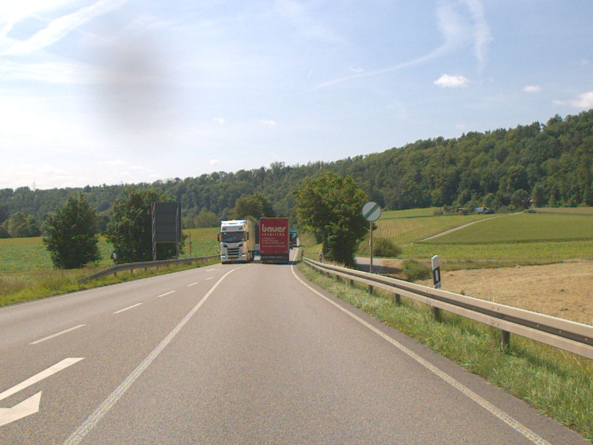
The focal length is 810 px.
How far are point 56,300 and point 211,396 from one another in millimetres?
17289

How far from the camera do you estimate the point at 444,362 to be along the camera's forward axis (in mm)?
10561

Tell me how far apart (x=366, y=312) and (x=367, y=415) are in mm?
11232

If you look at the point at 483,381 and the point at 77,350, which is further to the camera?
the point at 77,350

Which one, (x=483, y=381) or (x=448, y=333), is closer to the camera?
(x=483, y=381)

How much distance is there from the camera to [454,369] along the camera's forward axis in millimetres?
9971

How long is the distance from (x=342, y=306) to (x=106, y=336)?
8.17 m

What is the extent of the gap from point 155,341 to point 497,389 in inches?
235

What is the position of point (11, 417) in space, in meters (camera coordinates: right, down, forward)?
(-2.53, 1.65, 7.07)

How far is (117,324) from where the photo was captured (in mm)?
15570

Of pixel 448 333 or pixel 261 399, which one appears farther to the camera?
pixel 448 333

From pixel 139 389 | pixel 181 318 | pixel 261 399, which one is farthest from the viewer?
pixel 181 318

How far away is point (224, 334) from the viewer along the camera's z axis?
13.7 metres

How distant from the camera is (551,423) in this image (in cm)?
706

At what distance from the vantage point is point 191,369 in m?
9.90

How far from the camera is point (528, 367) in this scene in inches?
359

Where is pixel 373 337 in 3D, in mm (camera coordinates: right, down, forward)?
(1276, 1822, 13373)

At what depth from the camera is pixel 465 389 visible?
866cm

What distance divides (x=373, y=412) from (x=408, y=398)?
2.71ft

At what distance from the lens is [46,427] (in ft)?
21.7

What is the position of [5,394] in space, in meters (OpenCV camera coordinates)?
(-2.98, 1.68, 8.16)

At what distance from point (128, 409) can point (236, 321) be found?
8807 millimetres

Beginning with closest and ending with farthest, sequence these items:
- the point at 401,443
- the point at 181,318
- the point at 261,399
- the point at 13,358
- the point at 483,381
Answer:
the point at 401,443, the point at 261,399, the point at 483,381, the point at 13,358, the point at 181,318
